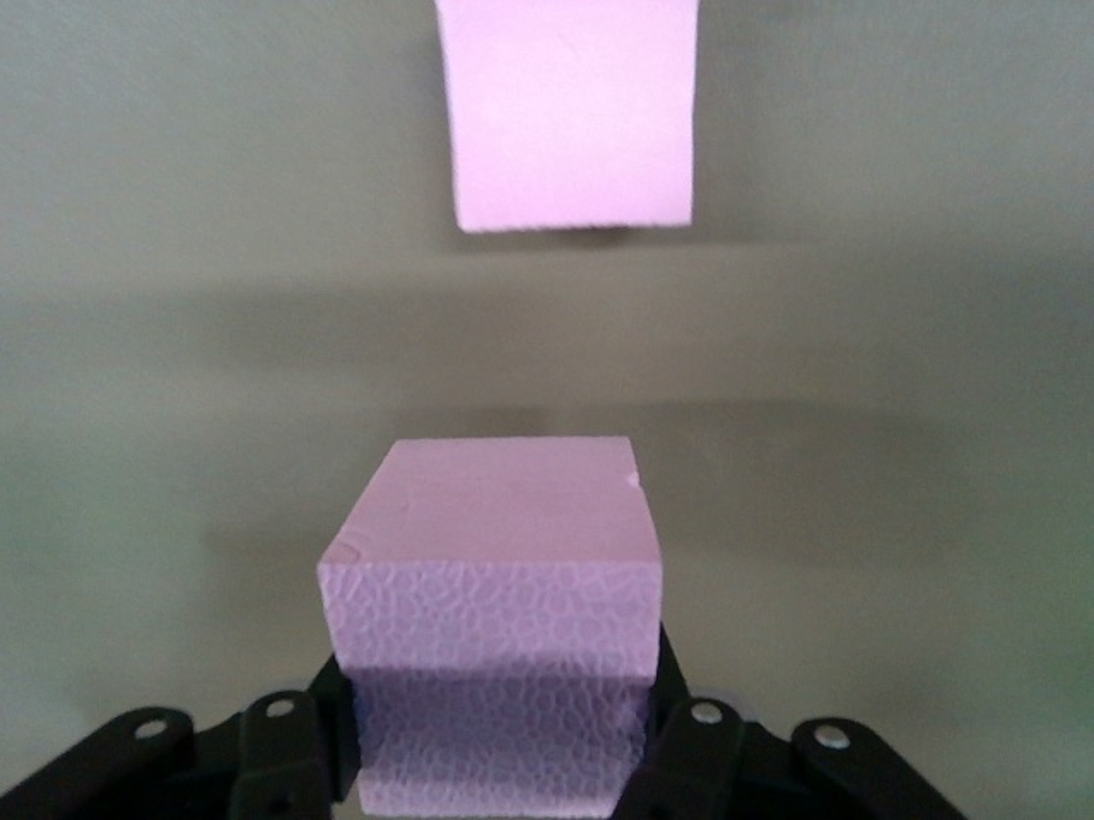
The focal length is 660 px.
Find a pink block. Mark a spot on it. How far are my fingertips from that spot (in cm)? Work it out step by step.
Where the fingertips would meet: at (510, 667), depth ≈ 16.4 cm
Pink block: at (491, 568), depth ≈ 11.2 cm
Ahead = object depth − fingertip depth = 11.2 − 16.4 = -5.2 cm
Right of the fingertips ≈ 0.0 cm
Down from the fingertips ≈ -3.7 cm
Distance = √(ahead² + right² + down²) = √((-5.2)² + 0.0² + (-3.7)²) = 6.4 cm
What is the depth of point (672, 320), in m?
0.233
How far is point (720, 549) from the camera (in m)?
0.270
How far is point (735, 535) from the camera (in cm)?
26.7
